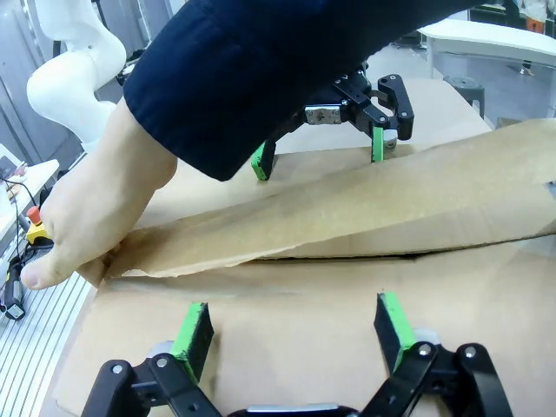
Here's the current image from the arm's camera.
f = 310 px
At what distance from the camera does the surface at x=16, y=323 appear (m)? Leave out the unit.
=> 0.50
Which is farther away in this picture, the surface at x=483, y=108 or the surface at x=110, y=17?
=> surface at x=110, y=17
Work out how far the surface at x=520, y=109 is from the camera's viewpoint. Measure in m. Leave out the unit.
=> 2.17
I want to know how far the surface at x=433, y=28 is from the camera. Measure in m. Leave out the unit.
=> 1.30
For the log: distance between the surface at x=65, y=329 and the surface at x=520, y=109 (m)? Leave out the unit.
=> 3.35
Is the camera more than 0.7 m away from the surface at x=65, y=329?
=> No.
